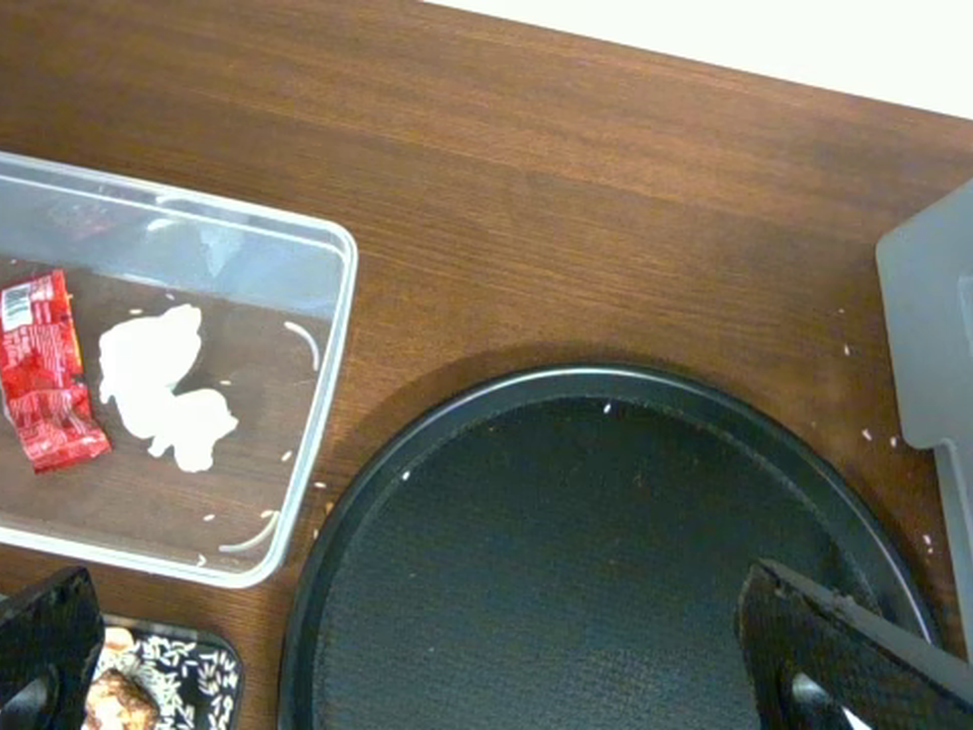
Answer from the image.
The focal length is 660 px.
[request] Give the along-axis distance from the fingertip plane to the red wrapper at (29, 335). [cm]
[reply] Approximately 28.7 centimetres.
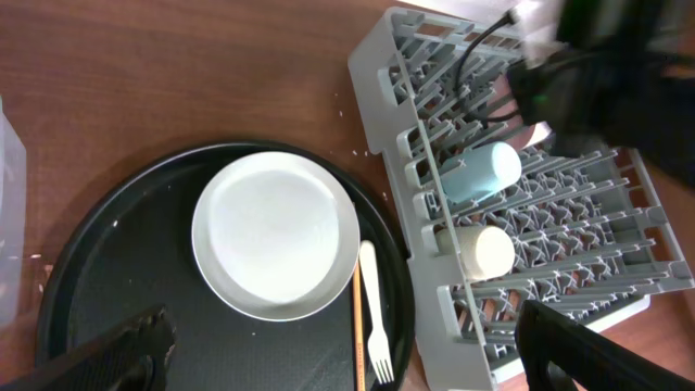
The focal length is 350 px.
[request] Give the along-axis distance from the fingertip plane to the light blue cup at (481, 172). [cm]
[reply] Approximately 34.6 centimetres.
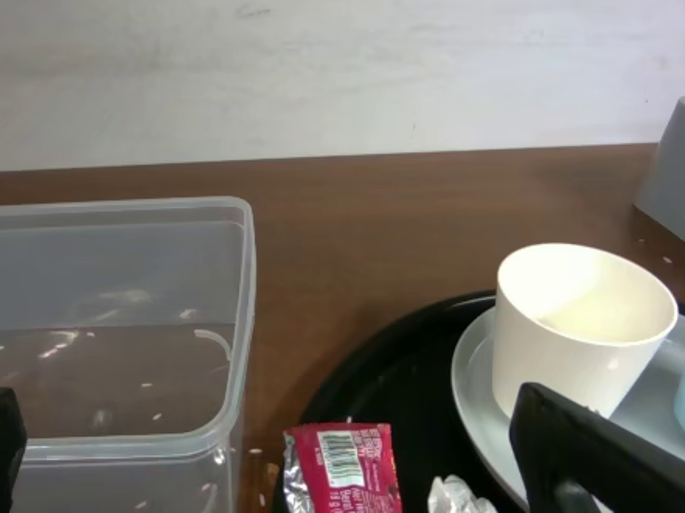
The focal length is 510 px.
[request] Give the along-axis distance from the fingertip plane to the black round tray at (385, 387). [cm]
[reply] Approximately 16.7 centimetres.
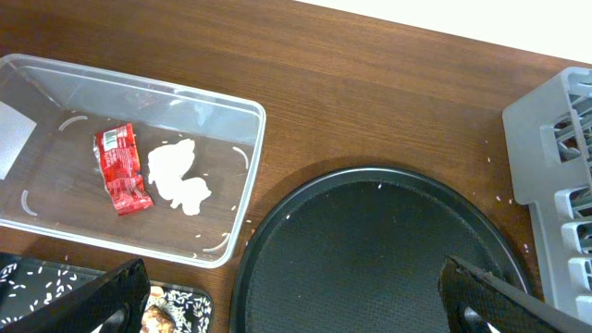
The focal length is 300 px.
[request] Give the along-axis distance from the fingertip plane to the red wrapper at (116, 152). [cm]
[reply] Approximately 28.8 centimetres.
